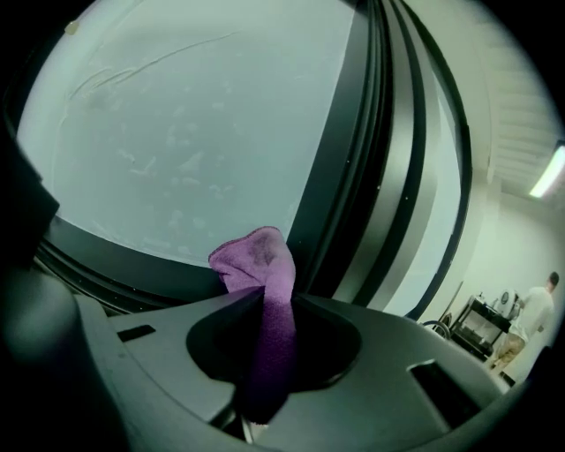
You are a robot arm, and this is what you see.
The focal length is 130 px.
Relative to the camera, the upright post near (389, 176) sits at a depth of 73mm.
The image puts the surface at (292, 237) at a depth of 148mm.
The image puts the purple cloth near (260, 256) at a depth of 125mm.
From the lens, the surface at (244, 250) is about 129mm away.
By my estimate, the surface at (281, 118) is 115mm from the camera.
